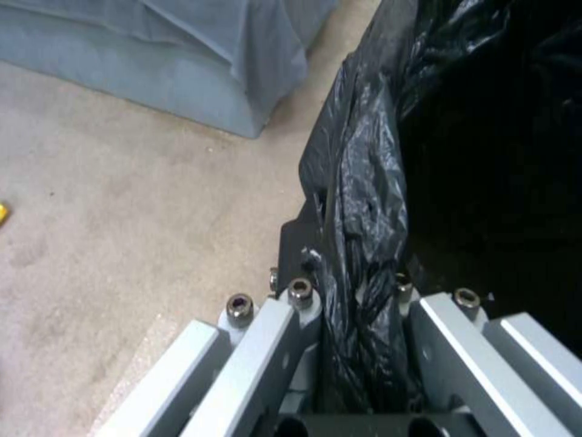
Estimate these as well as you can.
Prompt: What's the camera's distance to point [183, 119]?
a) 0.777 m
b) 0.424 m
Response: a

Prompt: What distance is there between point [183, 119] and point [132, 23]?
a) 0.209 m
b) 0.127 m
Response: a

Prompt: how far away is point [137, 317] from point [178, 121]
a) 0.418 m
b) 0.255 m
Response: a

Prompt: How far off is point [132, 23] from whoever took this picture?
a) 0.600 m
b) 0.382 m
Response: a

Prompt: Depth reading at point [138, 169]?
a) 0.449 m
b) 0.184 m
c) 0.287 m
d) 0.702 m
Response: d

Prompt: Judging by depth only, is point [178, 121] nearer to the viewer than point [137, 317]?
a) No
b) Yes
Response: a

